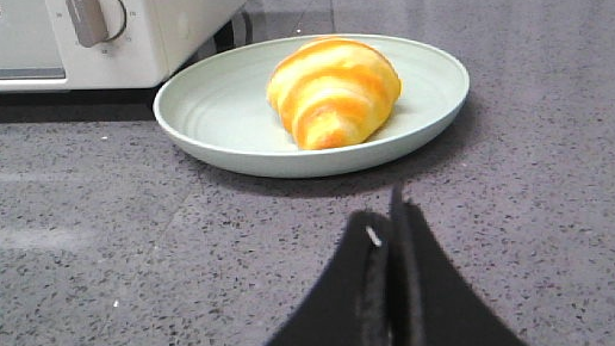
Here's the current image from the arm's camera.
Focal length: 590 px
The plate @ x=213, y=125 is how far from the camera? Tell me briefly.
The plate @ x=213, y=125 lies at roughly 14.7 in from the camera.
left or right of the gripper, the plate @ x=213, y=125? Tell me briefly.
The plate @ x=213, y=125 is positioned to the gripper's left.
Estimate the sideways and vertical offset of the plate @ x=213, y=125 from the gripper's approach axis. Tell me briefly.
You'd move 4.2 in to the left and 3.1 in down.
